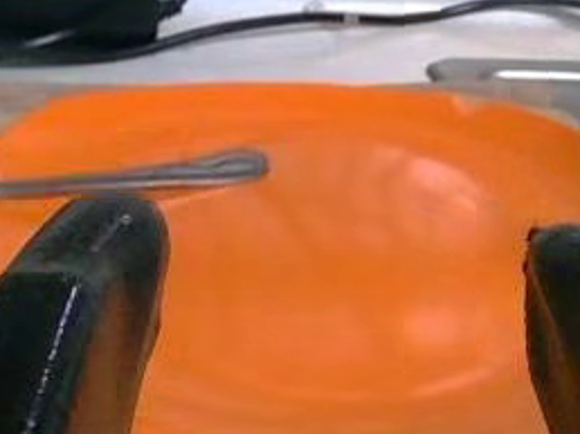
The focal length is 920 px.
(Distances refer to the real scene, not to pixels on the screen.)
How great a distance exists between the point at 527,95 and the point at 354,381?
0.678 ft

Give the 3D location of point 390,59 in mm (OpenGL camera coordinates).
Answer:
(52, 81, -467)

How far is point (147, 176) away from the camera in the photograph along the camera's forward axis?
1.071ft

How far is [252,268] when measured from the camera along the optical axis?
0.290 metres

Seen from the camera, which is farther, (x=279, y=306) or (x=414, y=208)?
(x=414, y=208)

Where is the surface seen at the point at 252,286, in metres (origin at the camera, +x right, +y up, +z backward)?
(-0.011, -0.021, -0.282)

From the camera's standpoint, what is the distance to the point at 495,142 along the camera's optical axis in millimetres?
369

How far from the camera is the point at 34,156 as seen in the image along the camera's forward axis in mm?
325

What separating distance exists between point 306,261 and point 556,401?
200mm

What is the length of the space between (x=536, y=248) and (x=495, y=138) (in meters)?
0.279

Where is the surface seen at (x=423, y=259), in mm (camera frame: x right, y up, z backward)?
(44, -14, -303)

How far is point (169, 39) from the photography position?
1.477 ft

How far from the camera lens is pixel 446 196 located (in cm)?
34.0

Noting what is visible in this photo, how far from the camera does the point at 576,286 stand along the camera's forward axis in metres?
0.090

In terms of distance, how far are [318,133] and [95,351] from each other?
0.990ft

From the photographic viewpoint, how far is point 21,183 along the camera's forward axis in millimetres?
305

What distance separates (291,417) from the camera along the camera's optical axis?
0.234 m

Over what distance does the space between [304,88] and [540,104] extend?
10.6 cm
